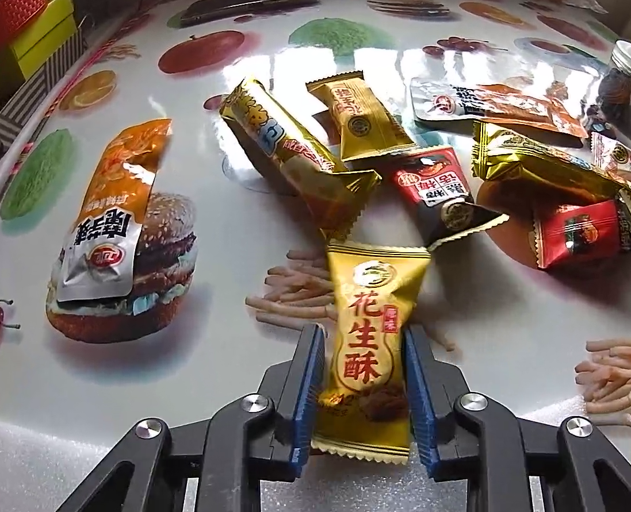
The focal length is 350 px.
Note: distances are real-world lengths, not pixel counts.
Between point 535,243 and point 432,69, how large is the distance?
0.158m

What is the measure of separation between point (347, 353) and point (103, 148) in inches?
8.39

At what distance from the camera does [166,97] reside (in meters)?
0.229

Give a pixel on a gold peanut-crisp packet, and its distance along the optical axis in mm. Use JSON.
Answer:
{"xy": [371, 349], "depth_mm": 105}

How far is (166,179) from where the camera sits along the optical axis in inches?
7.15

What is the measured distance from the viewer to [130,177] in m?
0.175

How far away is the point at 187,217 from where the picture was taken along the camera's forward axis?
6.55 inches

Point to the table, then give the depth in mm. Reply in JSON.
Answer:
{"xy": [259, 50], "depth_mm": 255}

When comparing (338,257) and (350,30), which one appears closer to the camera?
(338,257)

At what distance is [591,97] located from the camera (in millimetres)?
208

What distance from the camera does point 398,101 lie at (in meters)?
0.203

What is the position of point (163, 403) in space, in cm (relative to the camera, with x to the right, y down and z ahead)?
(-6.1, 5.7, 12.1)

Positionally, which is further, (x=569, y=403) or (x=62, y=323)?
(x=62, y=323)

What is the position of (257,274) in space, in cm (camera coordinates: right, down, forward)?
(-2.4, 0.8, 14.7)

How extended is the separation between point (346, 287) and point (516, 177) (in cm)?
10.2

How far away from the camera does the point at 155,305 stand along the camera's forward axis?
0.143 m

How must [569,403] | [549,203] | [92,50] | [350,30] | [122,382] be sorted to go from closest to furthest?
[569,403], [122,382], [549,203], [350,30], [92,50]

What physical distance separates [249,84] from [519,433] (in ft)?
0.655

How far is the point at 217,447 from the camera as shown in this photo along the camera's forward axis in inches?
2.52
